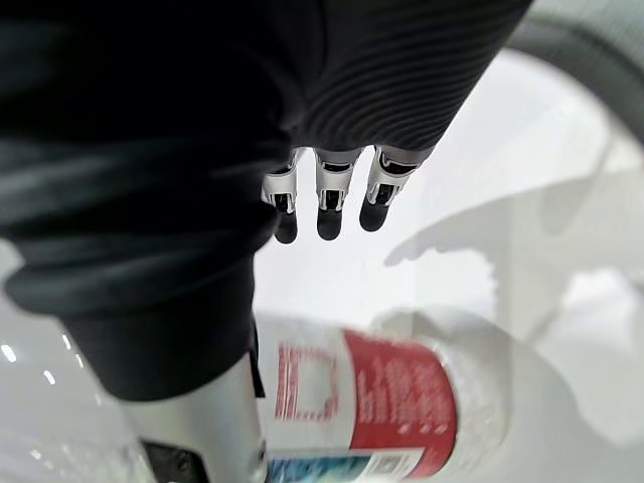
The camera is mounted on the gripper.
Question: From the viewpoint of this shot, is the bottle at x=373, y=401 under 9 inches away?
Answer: Yes.

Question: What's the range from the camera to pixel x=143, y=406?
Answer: 3 inches.

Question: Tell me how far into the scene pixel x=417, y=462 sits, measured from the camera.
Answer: 5 inches.

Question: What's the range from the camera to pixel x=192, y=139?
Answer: 2 inches.

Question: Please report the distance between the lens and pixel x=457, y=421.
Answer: 5 inches.

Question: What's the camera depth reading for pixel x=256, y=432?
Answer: 3 inches.

